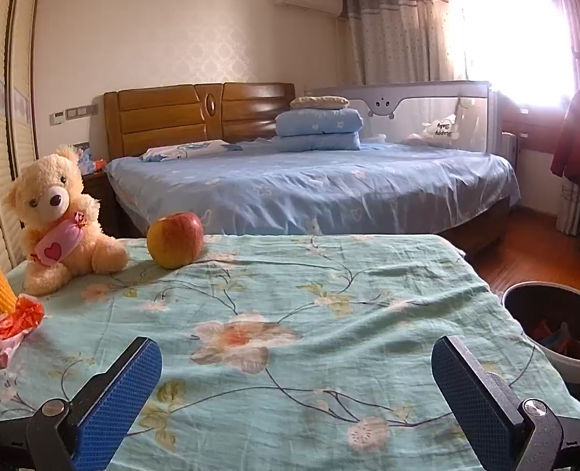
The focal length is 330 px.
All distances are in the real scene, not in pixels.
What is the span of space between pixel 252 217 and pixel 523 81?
2.625 meters

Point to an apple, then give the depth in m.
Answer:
[176,240], 0.461 m

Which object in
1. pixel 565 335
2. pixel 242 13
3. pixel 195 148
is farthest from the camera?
pixel 242 13

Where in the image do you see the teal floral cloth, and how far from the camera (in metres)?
[288,321], 0.338 metres

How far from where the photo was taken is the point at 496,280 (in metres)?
1.308

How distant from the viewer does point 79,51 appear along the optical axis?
1870mm

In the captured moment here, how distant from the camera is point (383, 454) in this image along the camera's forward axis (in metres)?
0.176

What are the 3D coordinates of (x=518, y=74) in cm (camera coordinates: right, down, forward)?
(183.9, -132.2, 197.2)

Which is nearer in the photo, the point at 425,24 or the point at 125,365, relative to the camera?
the point at 125,365

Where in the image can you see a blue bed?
(310, 187)

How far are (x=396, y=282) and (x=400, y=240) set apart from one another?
0.139 m

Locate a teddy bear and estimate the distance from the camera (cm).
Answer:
[55,222], 40.0 cm

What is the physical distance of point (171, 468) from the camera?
16.9 centimetres

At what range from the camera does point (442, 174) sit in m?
1.103

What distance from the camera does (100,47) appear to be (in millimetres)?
1965

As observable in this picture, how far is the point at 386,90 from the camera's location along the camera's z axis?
7.294ft

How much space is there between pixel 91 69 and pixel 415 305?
8.836 feet

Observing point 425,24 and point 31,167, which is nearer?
point 31,167

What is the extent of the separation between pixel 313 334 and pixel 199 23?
2.945 m

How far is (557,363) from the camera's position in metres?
0.239

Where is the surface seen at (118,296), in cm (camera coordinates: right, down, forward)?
(-23.3, 8.1, 40.2)
